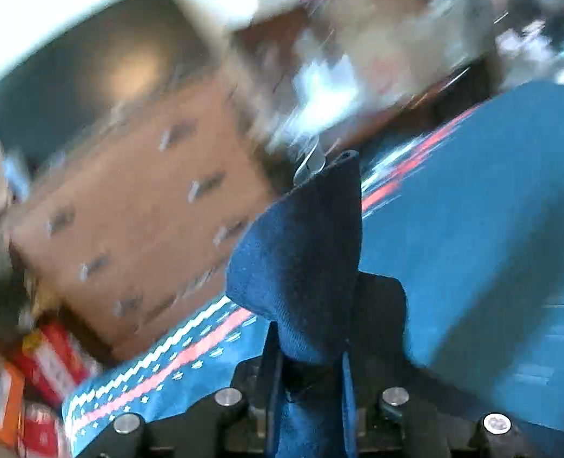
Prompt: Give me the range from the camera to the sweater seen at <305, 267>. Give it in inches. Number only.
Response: 4.1

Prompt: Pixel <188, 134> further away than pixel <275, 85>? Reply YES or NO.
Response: NO

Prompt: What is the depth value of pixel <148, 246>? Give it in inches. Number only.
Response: 39.5

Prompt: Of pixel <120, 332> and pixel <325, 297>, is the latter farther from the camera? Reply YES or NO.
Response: NO

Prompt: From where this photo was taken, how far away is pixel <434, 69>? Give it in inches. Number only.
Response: 49.9

